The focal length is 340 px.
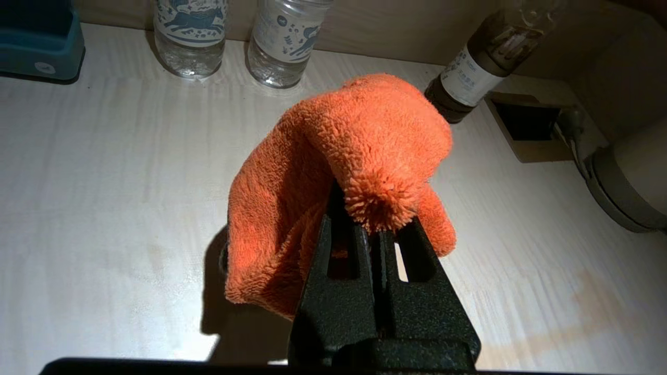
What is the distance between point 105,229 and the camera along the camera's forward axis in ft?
0.813

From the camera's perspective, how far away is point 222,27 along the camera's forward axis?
30.9cm

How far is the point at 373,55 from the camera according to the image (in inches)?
18.15

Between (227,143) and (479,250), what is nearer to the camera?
(227,143)

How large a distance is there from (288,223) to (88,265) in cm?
18.7

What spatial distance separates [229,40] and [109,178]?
20.6 cm

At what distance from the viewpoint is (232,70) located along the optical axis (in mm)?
364

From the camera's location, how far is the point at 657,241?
514 mm

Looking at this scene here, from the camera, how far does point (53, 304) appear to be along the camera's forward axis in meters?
0.217

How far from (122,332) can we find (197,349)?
0.164 feet

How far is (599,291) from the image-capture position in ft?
1.352

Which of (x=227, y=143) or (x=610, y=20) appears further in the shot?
(x=610, y=20)

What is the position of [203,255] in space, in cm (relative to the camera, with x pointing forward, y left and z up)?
(26.4, 10.2, -4.9)

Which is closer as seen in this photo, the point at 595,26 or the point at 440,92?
the point at 440,92

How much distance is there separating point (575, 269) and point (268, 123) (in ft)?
1.341

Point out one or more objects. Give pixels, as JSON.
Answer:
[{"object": "cloth", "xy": [359, 157]}]

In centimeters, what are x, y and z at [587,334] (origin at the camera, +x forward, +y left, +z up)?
(37.1, -28.2, -15.8)

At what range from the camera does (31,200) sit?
0.785 ft
